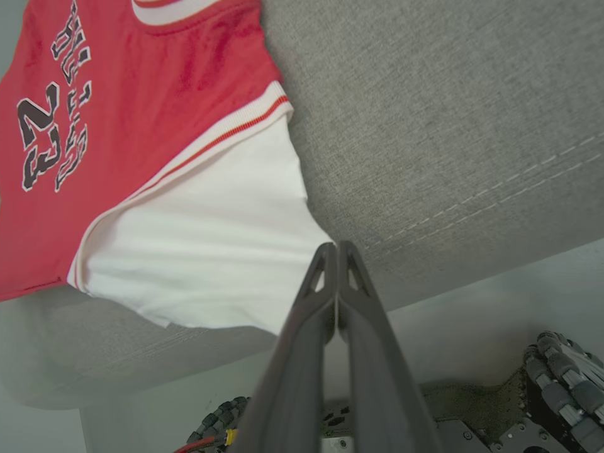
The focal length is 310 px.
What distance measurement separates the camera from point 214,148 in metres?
0.154

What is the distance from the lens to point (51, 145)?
10.41 inches

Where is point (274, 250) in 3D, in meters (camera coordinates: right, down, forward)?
(-0.012, 0.011, 0.137)

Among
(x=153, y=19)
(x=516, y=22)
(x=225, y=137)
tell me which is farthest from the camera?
(x=153, y=19)

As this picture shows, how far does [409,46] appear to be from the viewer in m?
0.115

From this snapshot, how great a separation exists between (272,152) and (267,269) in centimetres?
5.3

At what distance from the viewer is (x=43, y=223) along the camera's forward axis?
0.856 ft

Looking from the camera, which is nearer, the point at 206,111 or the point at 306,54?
the point at 306,54

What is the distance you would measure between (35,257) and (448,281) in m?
0.302

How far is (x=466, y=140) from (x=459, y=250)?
0.043 m

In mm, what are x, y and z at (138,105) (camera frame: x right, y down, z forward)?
(-97, -72, 189)

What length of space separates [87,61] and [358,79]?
21.1cm

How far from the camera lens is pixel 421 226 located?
0.413 ft

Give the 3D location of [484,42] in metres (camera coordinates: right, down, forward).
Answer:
(0.063, -0.064, 0.102)

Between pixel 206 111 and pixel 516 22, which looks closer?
pixel 516 22

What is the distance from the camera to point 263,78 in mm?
144

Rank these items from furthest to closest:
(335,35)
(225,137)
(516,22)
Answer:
1. (225,137)
2. (335,35)
3. (516,22)

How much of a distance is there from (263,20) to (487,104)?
0.363ft

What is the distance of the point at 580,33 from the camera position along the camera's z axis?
0.287 feet

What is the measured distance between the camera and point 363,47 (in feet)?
0.409

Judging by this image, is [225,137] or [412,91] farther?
[225,137]

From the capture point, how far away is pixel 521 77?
98 millimetres

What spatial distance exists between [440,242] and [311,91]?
87 mm
